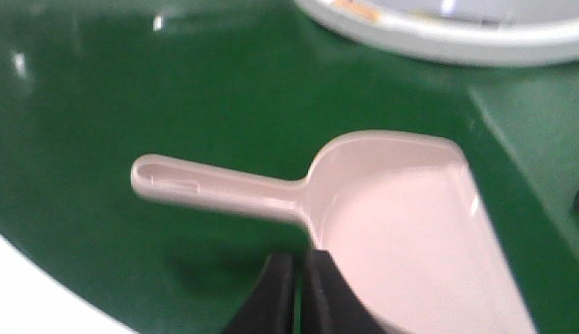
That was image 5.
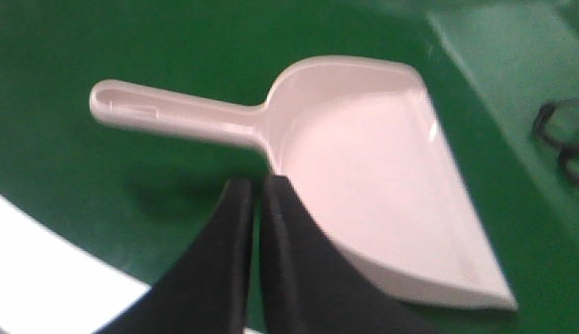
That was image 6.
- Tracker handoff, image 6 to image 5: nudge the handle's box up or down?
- Down
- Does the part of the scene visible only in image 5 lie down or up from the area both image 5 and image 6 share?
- Up
